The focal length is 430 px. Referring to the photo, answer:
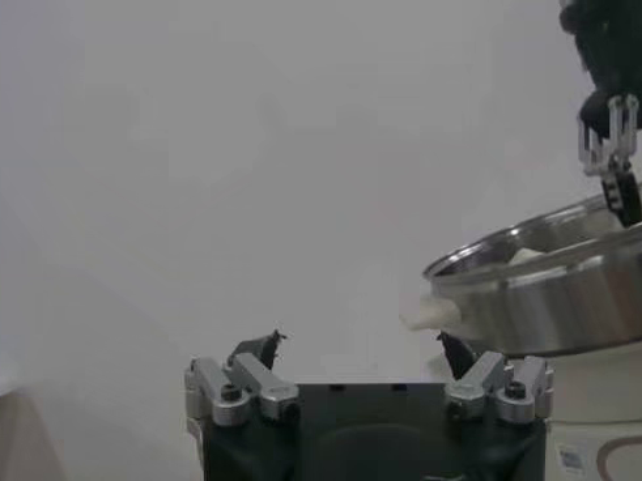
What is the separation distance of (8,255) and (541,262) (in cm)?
71.0

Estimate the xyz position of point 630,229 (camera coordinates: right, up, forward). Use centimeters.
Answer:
(19.3, 0.7, 25.8)

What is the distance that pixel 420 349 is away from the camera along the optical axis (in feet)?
2.315

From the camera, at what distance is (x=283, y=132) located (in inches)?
26.71

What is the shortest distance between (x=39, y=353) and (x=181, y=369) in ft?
0.682

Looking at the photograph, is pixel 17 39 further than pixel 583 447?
Yes

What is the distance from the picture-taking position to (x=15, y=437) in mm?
659

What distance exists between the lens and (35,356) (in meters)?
0.655

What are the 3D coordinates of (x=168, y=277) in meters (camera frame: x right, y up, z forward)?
(-0.234, -0.057, 0.667)

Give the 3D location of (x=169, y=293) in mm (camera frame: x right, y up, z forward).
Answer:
(-232, -81, 668)

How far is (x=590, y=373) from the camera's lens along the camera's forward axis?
0.923 ft

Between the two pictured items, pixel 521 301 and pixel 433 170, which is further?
pixel 433 170

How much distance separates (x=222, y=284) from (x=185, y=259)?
0.069m

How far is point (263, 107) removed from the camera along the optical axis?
0.673 m

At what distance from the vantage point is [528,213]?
71.8 centimetres

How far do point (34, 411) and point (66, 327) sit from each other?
0.135 meters

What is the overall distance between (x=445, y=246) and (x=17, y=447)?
73.1 cm

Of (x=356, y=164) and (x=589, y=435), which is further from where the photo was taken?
(x=356, y=164)

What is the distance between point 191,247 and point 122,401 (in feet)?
0.849

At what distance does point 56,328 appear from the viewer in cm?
65.6

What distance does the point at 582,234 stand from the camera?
1.585 ft
